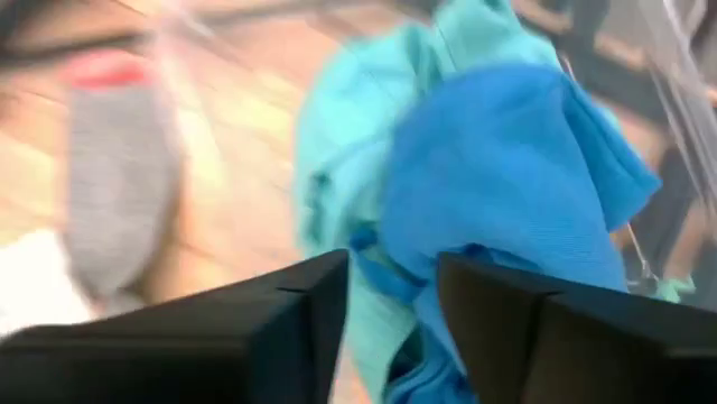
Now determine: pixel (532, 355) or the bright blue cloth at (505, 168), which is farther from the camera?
I think the bright blue cloth at (505, 168).
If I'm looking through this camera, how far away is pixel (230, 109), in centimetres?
About 27.6 cm.
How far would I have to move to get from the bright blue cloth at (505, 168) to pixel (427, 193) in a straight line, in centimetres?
Somewhere around 2.8 cm.
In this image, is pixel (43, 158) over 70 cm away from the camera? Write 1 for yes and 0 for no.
0
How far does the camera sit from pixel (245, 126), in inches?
10.9 in, roughly.
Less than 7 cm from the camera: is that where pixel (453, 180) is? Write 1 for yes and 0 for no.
0
